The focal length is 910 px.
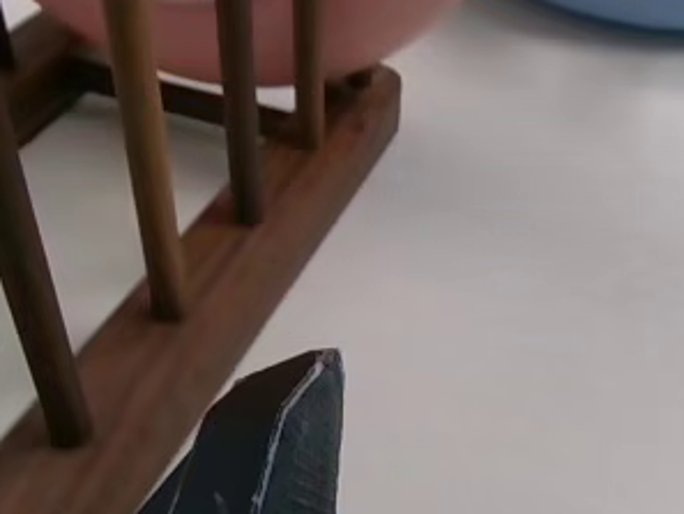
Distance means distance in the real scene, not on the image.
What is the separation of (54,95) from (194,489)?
0.251 meters

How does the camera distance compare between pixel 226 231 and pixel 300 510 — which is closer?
pixel 300 510

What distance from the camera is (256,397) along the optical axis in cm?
8.6

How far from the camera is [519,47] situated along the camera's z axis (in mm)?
356

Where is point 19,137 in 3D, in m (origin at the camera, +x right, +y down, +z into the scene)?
(-0.096, -0.036, 0.287)

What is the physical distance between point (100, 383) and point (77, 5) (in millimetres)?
136

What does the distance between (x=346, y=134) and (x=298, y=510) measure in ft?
0.665

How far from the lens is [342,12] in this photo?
0.246 metres

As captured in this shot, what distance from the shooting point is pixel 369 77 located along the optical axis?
0.961 ft

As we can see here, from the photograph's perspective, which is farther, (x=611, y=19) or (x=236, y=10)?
(x=611, y=19)

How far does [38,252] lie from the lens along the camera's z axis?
0.157 meters

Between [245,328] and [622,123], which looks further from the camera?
[622,123]

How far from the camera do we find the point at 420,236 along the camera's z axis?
0.869 ft

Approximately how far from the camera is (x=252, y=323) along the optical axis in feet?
0.748

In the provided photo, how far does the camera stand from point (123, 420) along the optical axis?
18.6 centimetres

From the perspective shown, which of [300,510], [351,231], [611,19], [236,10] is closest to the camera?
[300,510]

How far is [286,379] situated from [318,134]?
17.7cm

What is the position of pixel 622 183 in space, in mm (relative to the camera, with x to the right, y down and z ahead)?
(91, -24, 288)

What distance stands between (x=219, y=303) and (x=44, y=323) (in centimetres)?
5.7

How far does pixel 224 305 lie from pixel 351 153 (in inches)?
2.92

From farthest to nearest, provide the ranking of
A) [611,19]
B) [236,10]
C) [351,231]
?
[611,19] > [351,231] > [236,10]

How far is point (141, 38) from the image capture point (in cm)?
16.8

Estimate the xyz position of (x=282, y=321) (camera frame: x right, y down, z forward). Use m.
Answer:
(-0.015, 0.017, 0.237)
